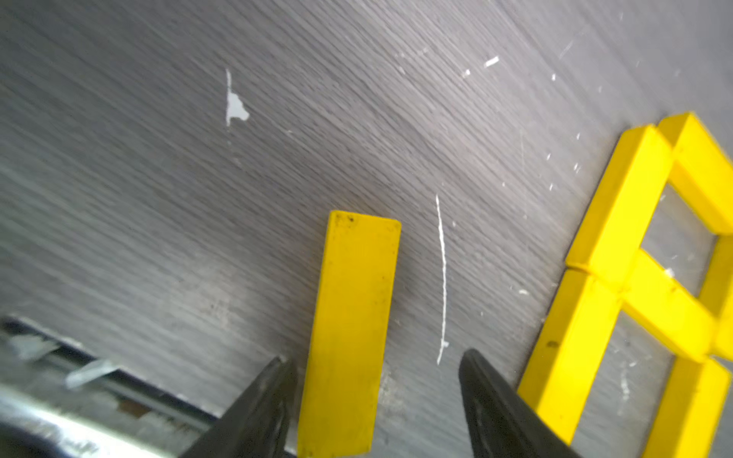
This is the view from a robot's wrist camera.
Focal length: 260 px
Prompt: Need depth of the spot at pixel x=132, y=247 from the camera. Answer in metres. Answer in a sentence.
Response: Measured from the camera, the spot at pixel x=132, y=247 is 0.092 m away.

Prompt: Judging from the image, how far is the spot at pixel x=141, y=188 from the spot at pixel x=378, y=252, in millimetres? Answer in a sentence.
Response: Taking depth into account, the spot at pixel x=141, y=188 and the spot at pixel x=378, y=252 are 88 mm apart.

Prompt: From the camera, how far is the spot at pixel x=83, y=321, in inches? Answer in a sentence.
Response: From the viewpoint of this photo, the spot at pixel x=83, y=321 is 3.5 in away.

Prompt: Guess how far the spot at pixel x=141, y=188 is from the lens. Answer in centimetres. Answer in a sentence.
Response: Along the camera's viewing axis, the spot at pixel x=141, y=188 is 9.2 cm out.

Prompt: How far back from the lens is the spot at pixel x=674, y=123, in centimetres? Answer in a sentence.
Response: From the lens, the spot at pixel x=674, y=123 is about 14.7 cm away.

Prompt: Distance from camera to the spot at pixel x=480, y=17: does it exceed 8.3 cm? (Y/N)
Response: Y

